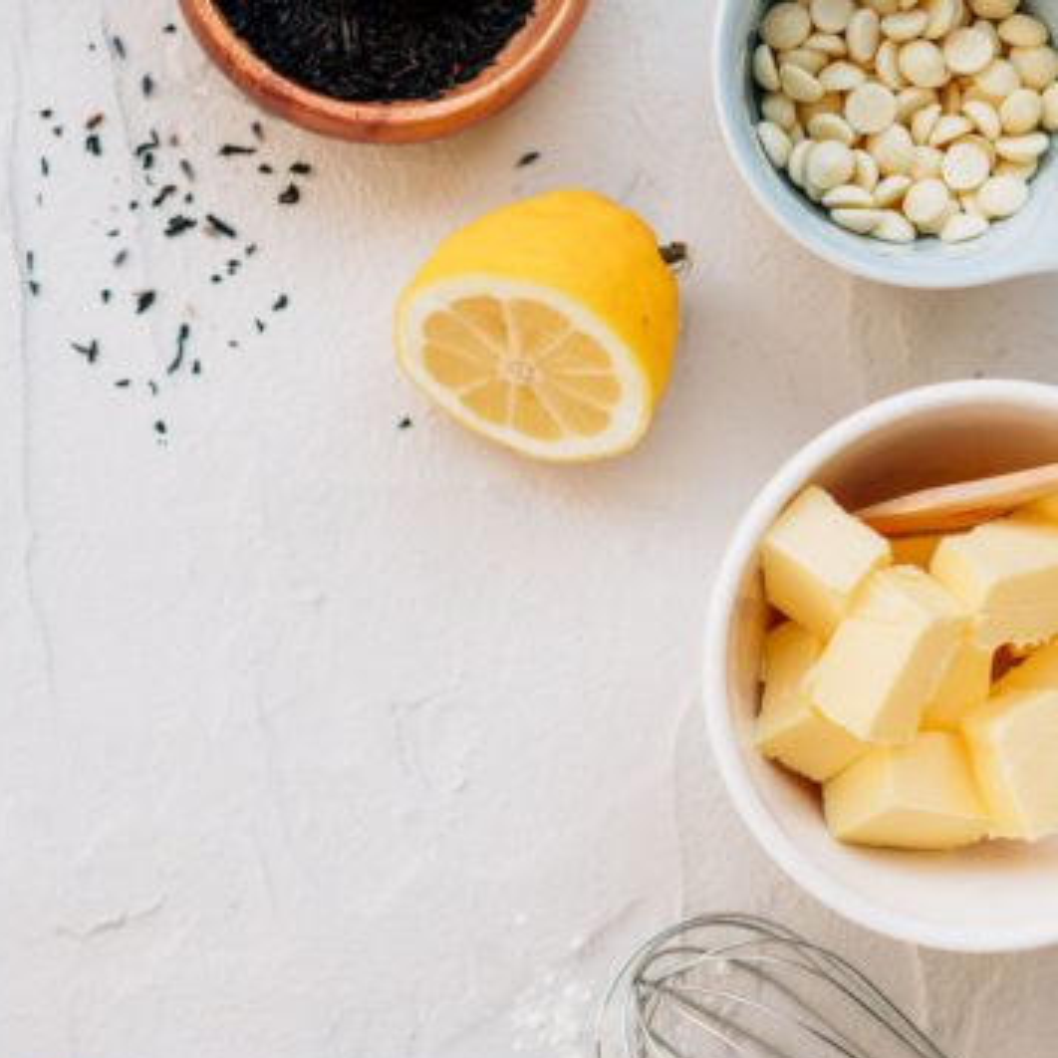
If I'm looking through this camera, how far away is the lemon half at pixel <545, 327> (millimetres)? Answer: 814 mm
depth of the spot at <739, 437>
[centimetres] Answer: 86.2 cm
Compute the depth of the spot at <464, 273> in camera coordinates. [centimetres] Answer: 81.1 cm
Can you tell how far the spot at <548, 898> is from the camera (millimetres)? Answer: 859 mm
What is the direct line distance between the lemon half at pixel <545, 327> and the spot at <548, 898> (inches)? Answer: 5.6 in
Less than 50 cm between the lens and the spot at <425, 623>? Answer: No
